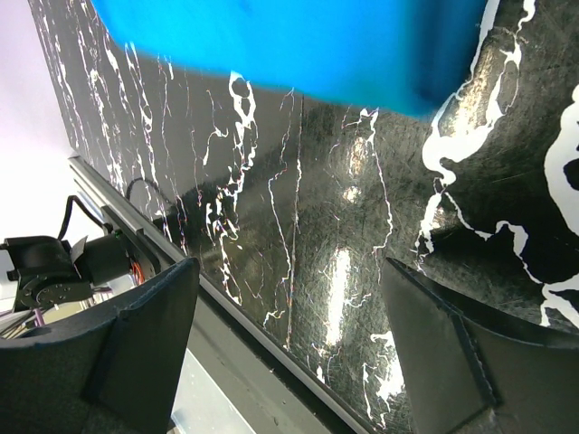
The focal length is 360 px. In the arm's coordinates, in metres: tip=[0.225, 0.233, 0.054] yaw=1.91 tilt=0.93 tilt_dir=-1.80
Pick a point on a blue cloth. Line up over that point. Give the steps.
Blue cloth: at (403, 76)
Going straight down, the gripper lands at: (355, 235)
Error right in the image ≈ 0.029 m
Error up in the image ≈ 0.075 m
Image right, in the arm's axes = (cos(yaw), sin(yaw)) = (cos(1.91), sin(1.91)) = (-0.333, 0.943)
Image up, in the arm's axes = (-sin(yaw), cos(yaw)) = (-0.943, -0.333)
Move = error right × image right + error up × image up = 0.029 × (-0.333, 0.943) + 0.075 × (-0.943, -0.333) = (-0.080, 0.002) m
Goal = tip + move = (0.225, 0.233) + (-0.080, 0.002) = (0.145, 0.235) m
Distance to move = √((-0.080)² + 0.002²) = 0.080 m
Already lined up (within 0.02 m)? 0.080 ≥ 0.02, so no
